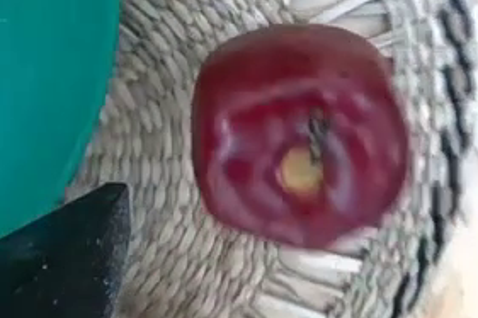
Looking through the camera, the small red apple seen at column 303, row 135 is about 12.6 cm away.
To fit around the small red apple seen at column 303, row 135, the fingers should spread 5.2 cm.
